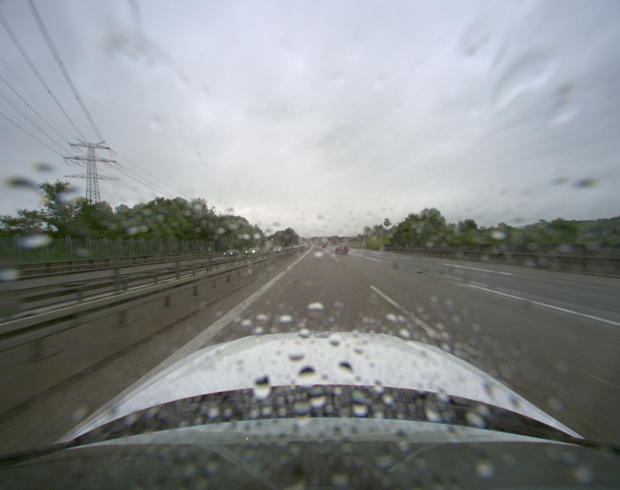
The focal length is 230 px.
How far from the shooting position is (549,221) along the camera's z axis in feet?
248

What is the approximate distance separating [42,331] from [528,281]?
43.7 ft

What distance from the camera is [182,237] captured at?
167ft

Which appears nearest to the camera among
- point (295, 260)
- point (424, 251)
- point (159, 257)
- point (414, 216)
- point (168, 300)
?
point (168, 300)

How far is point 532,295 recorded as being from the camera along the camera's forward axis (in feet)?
21.6

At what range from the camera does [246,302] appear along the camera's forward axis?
644cm

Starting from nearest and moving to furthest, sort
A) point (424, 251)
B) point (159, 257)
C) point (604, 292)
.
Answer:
point (604, 292)
point (424, 251)
point (159, 257)

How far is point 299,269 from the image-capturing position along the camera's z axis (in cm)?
1486

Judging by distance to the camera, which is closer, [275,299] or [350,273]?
[275,299]

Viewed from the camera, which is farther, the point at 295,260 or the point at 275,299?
the point at 295,260

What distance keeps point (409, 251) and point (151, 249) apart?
1607 inches

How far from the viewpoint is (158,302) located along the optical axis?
19.7 feet

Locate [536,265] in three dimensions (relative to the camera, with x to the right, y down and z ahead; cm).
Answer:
(1391, 135, 1454)

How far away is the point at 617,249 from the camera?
11.9 metres

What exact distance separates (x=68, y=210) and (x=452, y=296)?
67.3 m

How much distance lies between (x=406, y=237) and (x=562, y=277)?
35.7m

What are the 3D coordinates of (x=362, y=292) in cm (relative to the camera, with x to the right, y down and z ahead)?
(153, 154, 745)

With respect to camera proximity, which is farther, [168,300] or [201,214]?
[201,214]

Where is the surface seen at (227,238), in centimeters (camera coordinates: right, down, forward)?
(-2570, -157, 6841)

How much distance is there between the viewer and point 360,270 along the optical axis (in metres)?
13.8

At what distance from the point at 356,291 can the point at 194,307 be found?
15.4 ft

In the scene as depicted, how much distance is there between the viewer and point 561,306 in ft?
18.0

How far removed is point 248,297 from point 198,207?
5681cm
